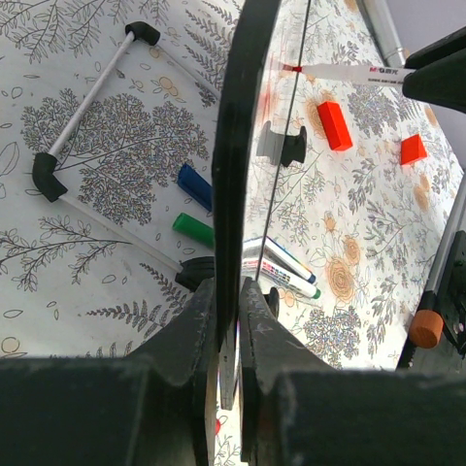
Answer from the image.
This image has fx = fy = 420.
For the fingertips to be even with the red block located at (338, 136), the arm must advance 0.276 metres.
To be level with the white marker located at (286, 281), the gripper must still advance 0.098 metres.
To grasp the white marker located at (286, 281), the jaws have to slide right.
